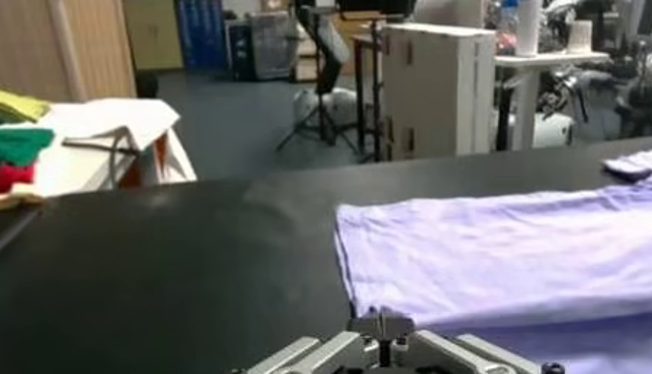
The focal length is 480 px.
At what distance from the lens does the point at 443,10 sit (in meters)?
2.555

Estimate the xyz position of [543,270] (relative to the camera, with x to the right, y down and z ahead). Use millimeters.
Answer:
(165, 63, 346)

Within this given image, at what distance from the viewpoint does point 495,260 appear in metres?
0.364

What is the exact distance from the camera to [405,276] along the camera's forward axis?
350mm

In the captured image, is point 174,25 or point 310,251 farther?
point 174,25

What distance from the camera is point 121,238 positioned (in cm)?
44.4

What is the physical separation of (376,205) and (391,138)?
1.475m

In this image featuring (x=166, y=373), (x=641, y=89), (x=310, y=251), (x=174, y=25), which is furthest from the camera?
(x=174, y=25)

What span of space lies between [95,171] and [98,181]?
0.014 m

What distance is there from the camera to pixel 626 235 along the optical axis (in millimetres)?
385

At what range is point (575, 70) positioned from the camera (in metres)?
2.131

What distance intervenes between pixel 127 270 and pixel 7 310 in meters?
0.081

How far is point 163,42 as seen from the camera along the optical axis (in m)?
7.296

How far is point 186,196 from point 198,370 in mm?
276

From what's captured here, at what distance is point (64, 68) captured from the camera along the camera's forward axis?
1.864 meters

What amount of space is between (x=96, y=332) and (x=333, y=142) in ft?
10.515

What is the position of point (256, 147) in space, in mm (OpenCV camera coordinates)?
(-491, -281, 3481)

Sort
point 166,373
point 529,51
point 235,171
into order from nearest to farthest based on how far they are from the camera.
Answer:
point 166,373
point 529,51
point 235,171

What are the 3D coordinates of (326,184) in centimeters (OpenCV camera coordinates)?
(0.1, -0.2, 53.3)

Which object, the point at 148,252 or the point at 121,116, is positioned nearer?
the point at 148,252

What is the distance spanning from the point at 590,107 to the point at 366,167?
13.653 feet

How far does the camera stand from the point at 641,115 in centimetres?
207.5
